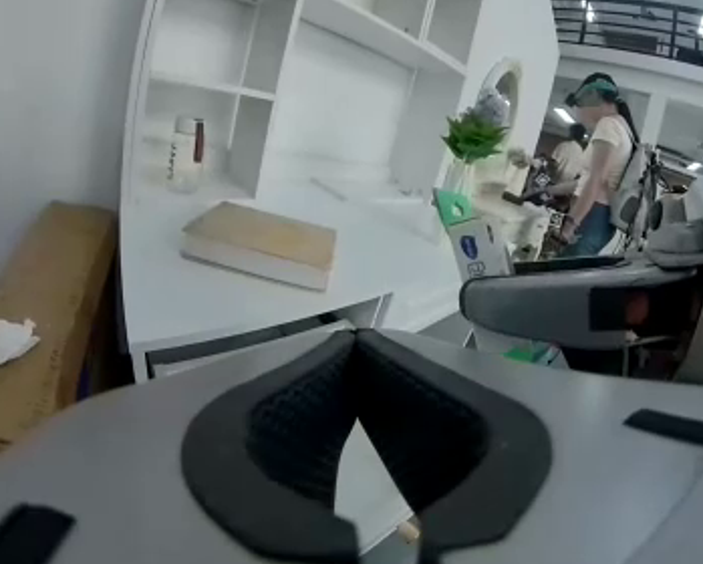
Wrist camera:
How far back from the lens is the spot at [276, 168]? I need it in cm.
Estimated at 89.6 centimeters.

